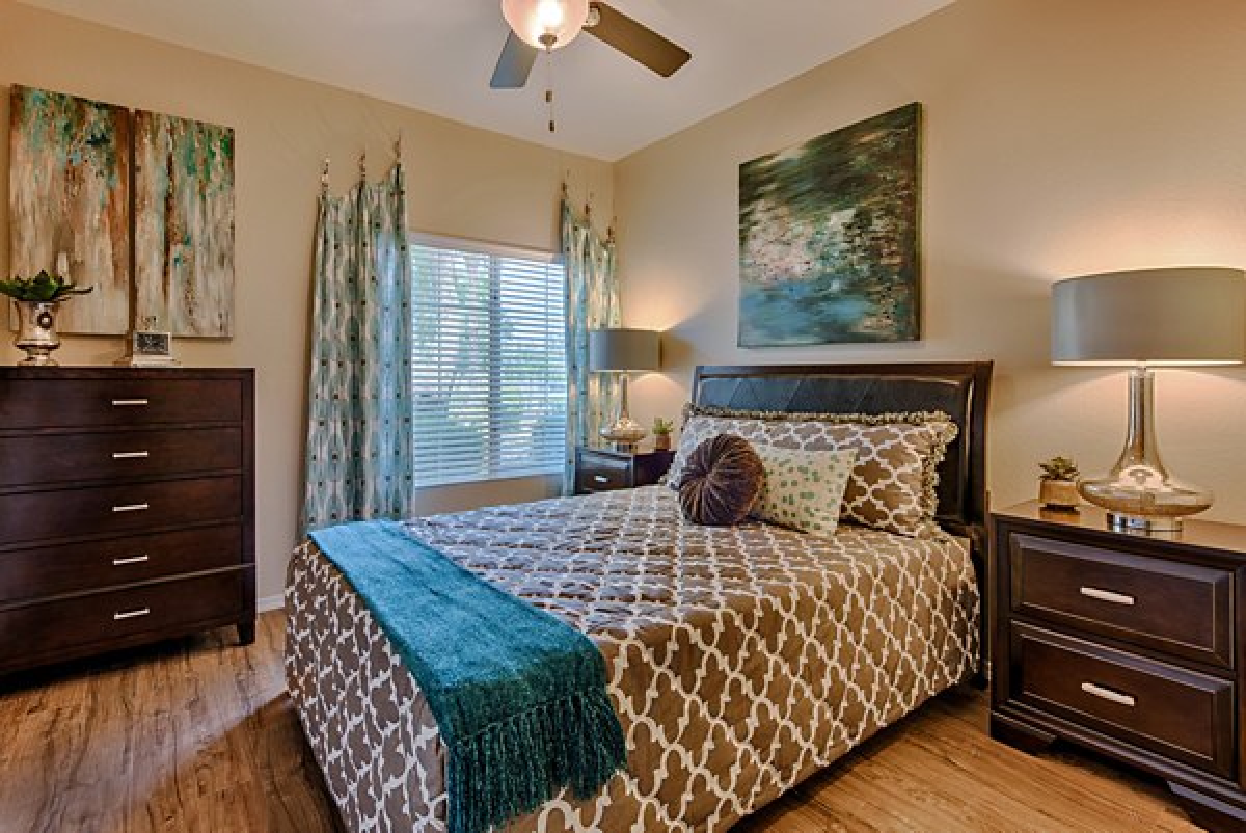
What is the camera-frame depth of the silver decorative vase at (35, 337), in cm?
252.5
